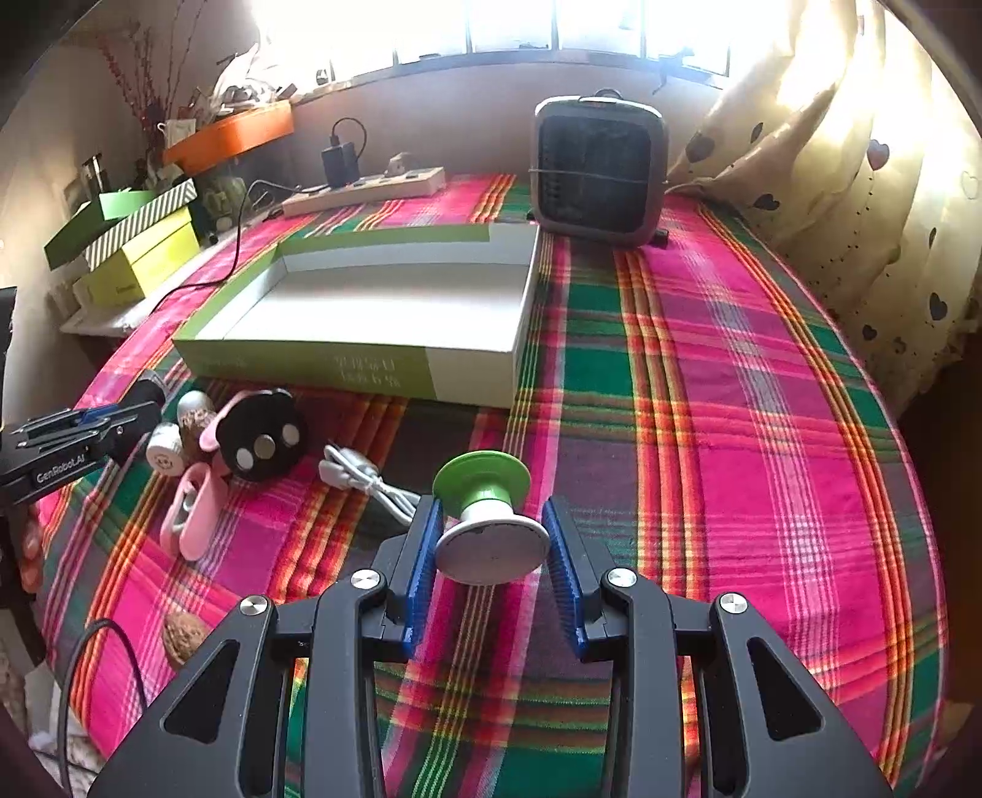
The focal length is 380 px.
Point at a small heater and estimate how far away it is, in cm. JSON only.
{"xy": [598, 151], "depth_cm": 23.9}
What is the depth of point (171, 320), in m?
0.300
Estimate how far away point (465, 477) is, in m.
0.116
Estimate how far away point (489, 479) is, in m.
0.116
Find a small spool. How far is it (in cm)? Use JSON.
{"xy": [492, 547], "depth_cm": 9.9}
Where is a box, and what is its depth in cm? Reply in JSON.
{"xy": [400, 311], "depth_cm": 24.3}
